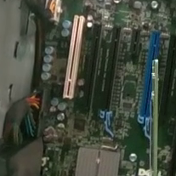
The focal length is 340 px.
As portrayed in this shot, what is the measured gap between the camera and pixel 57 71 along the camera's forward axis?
14.38 inches

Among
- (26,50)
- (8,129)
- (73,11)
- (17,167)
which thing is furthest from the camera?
(73,11)

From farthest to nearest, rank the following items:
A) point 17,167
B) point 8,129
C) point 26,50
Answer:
point 26,50, point 8,129, point 17,167

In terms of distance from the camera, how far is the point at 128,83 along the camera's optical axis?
0.357m

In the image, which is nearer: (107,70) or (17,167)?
(17,167)

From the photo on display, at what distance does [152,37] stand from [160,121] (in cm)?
9.0

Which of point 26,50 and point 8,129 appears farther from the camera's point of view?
point 26,50

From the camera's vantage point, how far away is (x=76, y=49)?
0.349 meters

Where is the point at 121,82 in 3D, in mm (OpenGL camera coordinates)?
(37, 7, -358)

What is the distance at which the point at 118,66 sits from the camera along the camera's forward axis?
357mm

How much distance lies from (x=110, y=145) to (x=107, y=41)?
0.366 feet

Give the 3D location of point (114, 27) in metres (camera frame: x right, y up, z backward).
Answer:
(0.028, 0.063, -0.346)

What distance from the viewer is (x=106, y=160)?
35.9 cm

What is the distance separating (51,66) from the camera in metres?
0.364

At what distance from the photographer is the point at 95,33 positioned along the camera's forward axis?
1.145 ft

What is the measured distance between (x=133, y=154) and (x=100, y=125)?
0.046 meters

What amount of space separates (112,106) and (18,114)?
0.338ft

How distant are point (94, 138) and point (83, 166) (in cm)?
3.1

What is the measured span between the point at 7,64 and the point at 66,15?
0.099m

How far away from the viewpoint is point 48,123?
14.56 inches

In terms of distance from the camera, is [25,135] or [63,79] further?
[63,79]

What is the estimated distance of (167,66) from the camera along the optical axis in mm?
346

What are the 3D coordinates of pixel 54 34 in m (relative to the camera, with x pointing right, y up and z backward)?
(-0.035, 0.057, -0.363)
